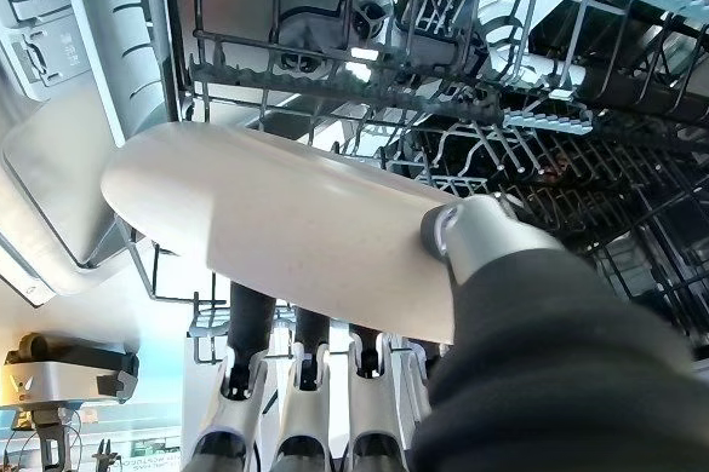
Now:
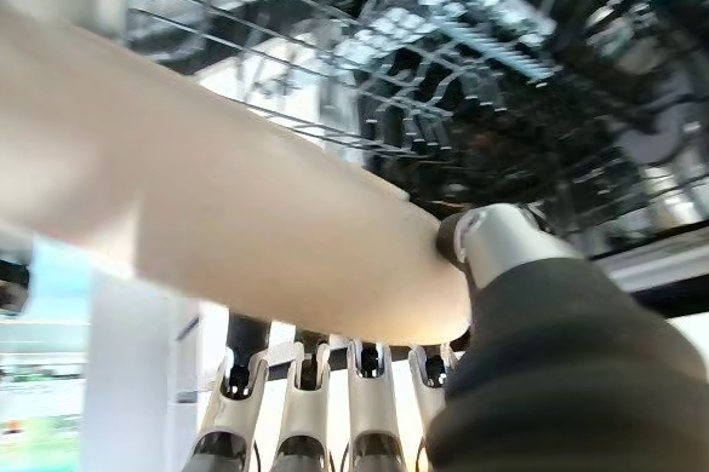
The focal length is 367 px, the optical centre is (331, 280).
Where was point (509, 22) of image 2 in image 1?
[526, 83]
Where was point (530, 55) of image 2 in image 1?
[561, 108]
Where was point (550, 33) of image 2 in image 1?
[579, 83]
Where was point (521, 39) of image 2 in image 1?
[549, 96]
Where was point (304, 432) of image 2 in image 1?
on the gripper
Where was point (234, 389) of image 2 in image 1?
on the gripper
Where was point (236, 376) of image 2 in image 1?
on the gripper
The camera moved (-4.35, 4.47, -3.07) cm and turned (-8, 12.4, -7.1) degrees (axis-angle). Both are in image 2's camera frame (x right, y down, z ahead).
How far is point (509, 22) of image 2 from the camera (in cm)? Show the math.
In image 1: (526, 83)
Lens distortion: small
Corrected for the turn = (526, 83) rotated by (8, -12.4, 7.1) degrees = (469, 56)
Shift in x = 469 − 509 = -40 px
Pixels from centre = 469 − 331 = 138 px
Depth = (focal length × move right − pixels from centre × move ahead) / shift = (367 × (-4.35) − 138 × (-3.07)) / (-40) = (-1596.45 − (-423.66)) / (-40) = -1172.79 / (-40) = 29.3 cm
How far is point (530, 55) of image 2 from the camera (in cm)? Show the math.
In image 1: (561, 108)
Lens distortion: small
Corrected for the turn = (561, 108) rotated by (8, -12.4, 7.1) degrees = (494, 89)
Shift in x = 494 − 530 = -36 px
Pixels from centre = 494 − 331 = 163 px
Depth = (focal length × move right − pixels from centre × move ahead) / shift = (367 × (-4.35) − 163 × (-3.07)) / (-36) = (-1596.45 − (-500.41)) / (-36) = -1096.04 / (-36) = 30.4 cm
